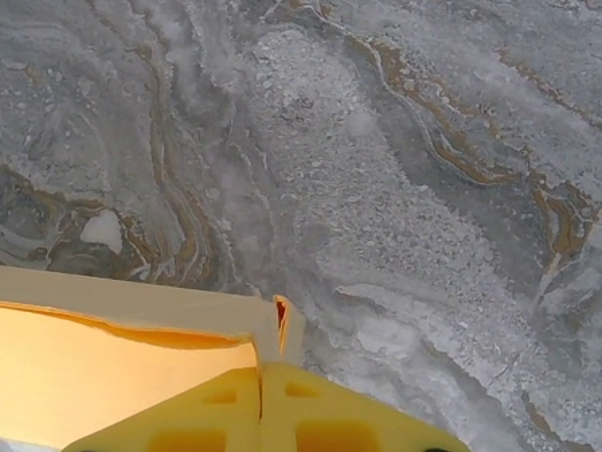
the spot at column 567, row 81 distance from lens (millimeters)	235
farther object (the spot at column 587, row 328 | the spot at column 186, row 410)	spot at column 587, row 328
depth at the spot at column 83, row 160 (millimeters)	244
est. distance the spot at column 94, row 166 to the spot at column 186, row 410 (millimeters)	195
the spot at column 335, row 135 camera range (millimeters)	238
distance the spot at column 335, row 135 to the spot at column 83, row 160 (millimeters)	121
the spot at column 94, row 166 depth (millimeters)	243
